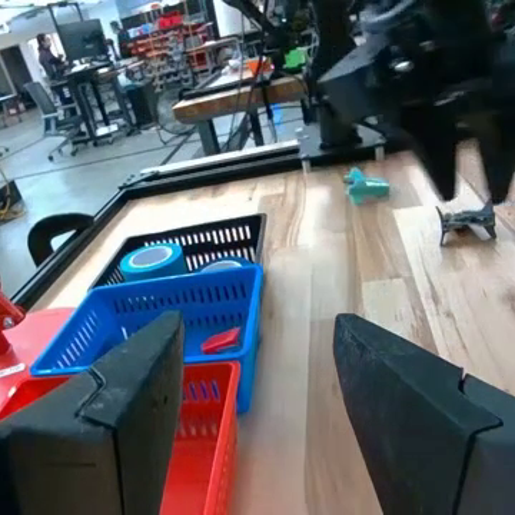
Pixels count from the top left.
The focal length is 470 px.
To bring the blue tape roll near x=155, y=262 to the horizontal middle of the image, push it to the right.
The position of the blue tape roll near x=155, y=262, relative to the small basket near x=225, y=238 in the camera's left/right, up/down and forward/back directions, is 0.07 m left, 0.03 m down and 0.05 m back.
